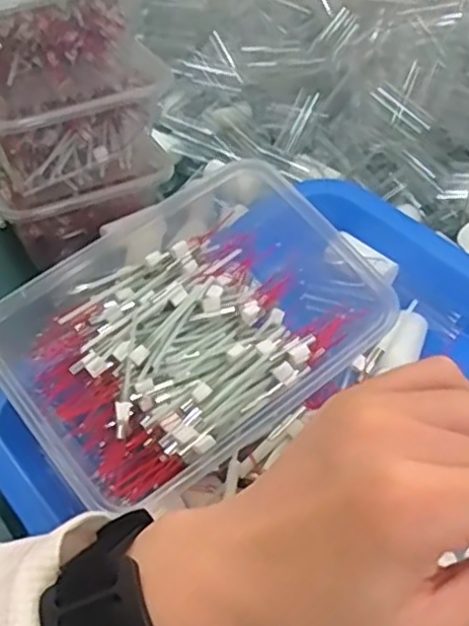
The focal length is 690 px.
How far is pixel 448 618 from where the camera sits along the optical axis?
0.623 ft

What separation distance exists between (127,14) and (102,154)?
0.270 feet

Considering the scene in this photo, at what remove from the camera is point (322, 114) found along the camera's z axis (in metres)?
0.54

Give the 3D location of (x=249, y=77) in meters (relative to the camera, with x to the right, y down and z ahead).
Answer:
(0.012, -0.197, 0.582)

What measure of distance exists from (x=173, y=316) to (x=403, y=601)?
6.96 inches

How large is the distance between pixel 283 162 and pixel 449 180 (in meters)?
0.12

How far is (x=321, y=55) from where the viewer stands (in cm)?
56.3

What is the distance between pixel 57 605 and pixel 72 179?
0.922ft

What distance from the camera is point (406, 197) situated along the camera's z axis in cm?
50.3

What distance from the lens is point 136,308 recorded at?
32.5 centimetres

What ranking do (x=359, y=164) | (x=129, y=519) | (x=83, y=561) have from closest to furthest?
(x=83, y=561) < (x=129, y=519) < (x=359, y=164)

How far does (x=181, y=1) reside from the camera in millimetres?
651

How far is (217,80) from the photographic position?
59.9 cm

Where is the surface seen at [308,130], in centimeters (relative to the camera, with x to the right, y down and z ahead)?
(5.7, -14.1, 53.6)

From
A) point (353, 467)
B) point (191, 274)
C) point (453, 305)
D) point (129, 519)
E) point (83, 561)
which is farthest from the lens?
point (453, 305)

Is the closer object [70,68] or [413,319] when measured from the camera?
[413,319]

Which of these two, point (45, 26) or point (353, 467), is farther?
point (45, 26)

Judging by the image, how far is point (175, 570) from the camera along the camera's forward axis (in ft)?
0.69

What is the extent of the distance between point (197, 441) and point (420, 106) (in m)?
0.36

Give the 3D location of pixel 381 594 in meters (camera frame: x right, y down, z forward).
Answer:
(0.038, 0.073, 0.179)

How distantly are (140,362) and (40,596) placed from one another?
0.12m

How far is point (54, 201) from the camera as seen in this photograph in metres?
0.43
